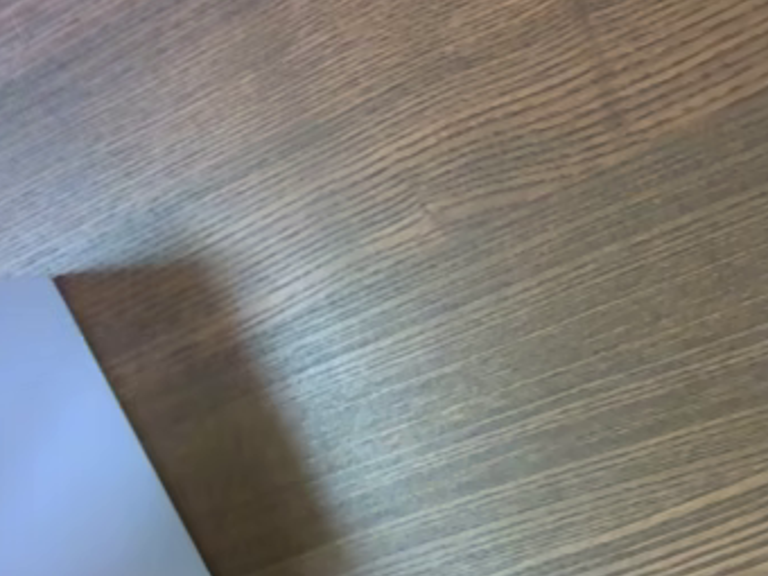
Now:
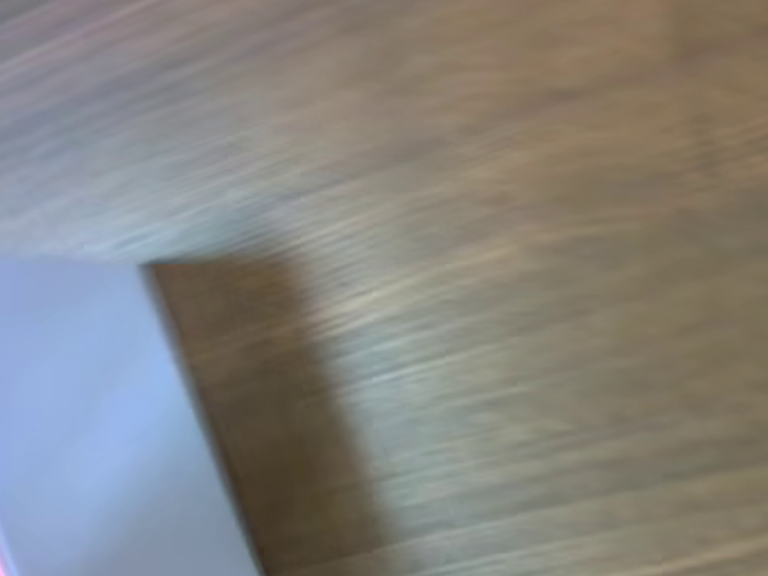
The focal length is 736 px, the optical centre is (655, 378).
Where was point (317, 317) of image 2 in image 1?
[239, 315]
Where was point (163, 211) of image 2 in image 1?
[70, 221]
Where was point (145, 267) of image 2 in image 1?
[60, 281]
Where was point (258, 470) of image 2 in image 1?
[199, 476]
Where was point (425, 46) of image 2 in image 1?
[315, 25]
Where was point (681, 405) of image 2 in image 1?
[613, 369]
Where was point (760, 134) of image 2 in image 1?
[664, 83]
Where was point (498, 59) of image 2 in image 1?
[390, 32]
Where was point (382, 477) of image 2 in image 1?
[324, 471]
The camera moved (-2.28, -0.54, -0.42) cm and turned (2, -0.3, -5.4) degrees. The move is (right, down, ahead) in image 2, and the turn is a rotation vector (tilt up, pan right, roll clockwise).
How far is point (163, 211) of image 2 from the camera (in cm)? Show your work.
Match in image 1: (70, 221)
Lens distortion: too large to triangulate
Estimated depth ≈ 27.7 cm
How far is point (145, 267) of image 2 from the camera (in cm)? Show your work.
Match in image 1: (60, 281)
Lens distortion: too large to triangulate
Estimated depth ≈ 28.0 cm
